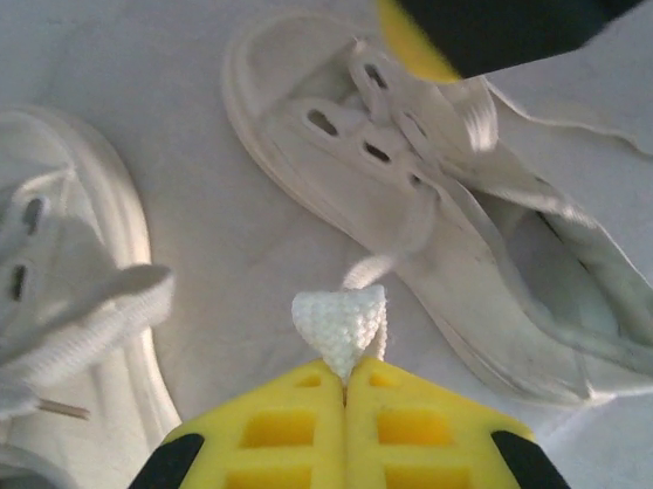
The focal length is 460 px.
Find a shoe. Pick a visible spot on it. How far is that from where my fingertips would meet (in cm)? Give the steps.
Where the fingertips would meet: pixel (345, 383), depth ≈ 9.3 cm
Shoe: pixel (334, 121), depth ≈ 21.4 cm
Forward = object depth − fingertip depth = 21.4 − 9.3 = 12.1 cm
Right of the fingertips ≈ -0.4 cm
Down from the fingertips ≈ -7.6 cm
Distance = √(forward² + right² + down²) = √(12.1² + (-0.4)² + (-7.6)²) = 14.3 cm
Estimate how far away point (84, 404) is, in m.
0.17
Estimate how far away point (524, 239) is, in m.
0.22
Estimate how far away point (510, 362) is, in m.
0.19
